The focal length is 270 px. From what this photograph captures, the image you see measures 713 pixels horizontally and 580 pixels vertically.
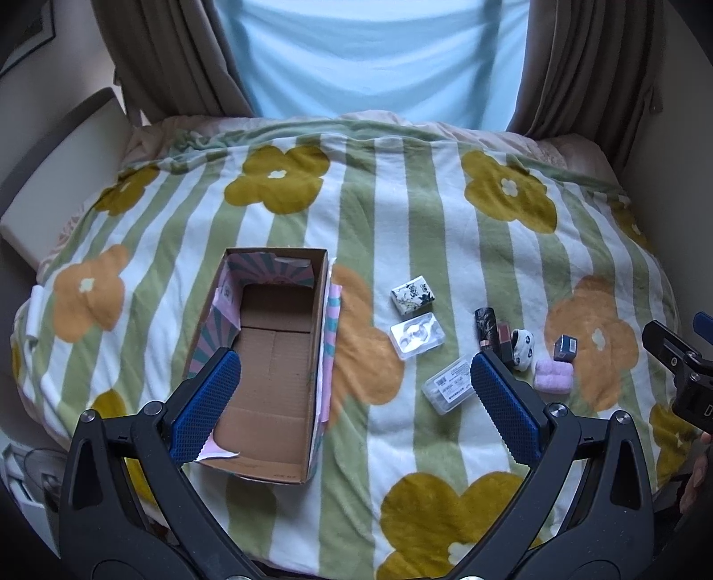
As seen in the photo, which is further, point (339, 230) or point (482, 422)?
point (339, 230)

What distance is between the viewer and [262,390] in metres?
0.391

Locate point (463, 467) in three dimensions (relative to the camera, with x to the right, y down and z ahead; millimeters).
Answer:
(157, 267, 311)

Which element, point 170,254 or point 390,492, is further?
point 170,254

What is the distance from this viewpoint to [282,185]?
2.024ft

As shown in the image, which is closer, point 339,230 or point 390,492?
point 390,492

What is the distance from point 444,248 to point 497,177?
0.863ft

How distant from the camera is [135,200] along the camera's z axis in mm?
662

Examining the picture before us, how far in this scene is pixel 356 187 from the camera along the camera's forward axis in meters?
0.589

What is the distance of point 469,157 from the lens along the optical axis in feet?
2.033

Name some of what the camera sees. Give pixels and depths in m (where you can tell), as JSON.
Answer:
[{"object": "open cardboard box", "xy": [272, 362], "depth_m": 0.419}, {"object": "clear blister case", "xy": [417, 341]}, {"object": "floral tissue pack", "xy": [412, 295], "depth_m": 0.465}, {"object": "headboard", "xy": [58, 179]}, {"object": "clear labelled box", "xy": [448, 388]}, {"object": "small grey box", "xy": [566, 347], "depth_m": 0.381}]

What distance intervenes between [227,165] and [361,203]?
44.6 cm

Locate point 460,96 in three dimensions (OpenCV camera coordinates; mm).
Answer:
(406, -723, 831)

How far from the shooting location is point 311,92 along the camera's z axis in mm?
890

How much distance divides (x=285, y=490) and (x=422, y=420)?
22.6cm

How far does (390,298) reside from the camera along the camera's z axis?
1.588 ft

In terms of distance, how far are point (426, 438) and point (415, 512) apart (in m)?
0.116

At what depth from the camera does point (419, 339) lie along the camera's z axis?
1.426 ft
